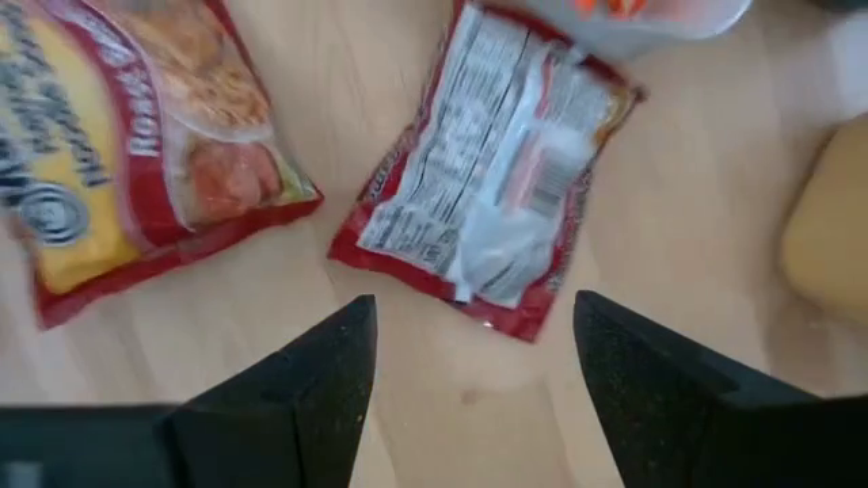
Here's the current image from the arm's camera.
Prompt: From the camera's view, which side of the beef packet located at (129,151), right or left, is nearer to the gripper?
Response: right

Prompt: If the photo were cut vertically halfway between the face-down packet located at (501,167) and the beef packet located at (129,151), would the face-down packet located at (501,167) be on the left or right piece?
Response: right

